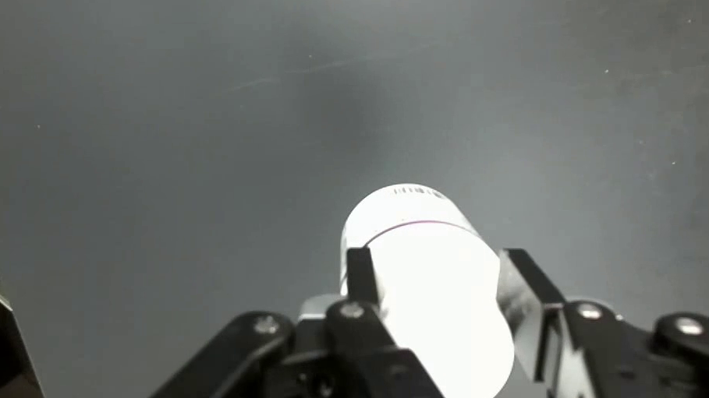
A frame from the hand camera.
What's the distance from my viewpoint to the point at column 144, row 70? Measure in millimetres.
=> about 486 millimetres
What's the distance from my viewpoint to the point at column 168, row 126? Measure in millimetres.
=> about 491 millimetres
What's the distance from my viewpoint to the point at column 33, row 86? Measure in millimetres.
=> about 497 millimetres
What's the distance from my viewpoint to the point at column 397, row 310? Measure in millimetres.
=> about 164 millimetres
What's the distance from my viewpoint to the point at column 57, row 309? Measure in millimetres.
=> about 529 millimetres
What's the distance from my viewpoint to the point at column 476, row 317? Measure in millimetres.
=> about 166 millimetres
